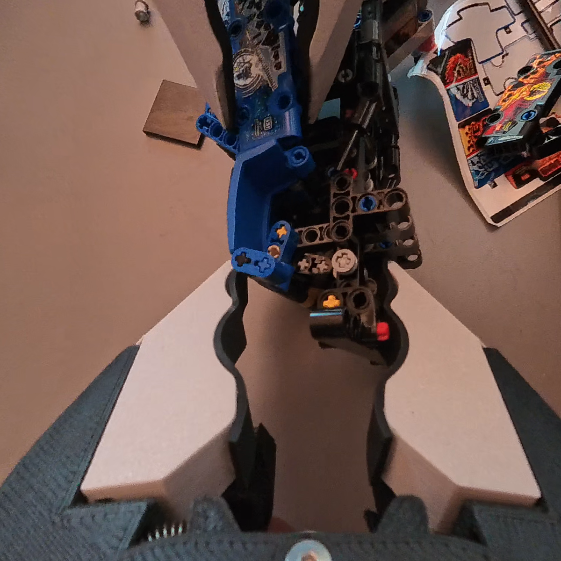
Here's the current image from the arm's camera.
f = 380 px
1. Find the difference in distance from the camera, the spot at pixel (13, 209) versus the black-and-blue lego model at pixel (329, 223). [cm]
8.8 cm.
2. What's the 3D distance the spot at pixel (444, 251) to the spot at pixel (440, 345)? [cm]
10.6 cm.
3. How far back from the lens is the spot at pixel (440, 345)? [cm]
8.7 cm.
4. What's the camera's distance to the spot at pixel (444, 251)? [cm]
18.0 cm.
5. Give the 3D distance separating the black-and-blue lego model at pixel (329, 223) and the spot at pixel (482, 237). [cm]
9.5 cm.
